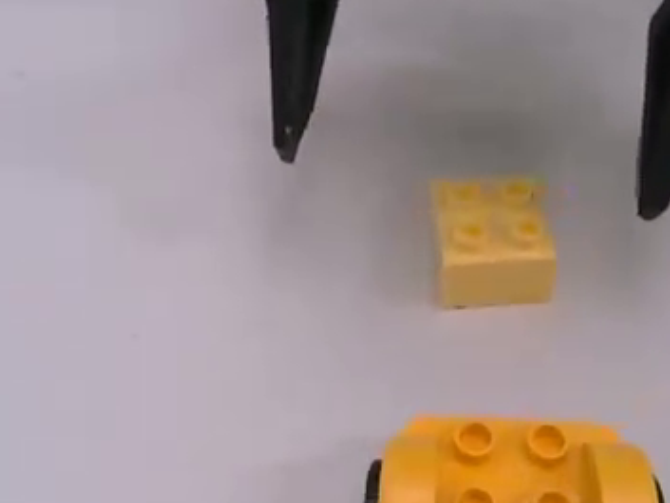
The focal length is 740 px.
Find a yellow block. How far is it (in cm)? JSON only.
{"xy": [496, 245], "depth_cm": 20.7}
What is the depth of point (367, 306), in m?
0.219
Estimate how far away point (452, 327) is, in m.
0.213
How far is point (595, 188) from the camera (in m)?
0.252
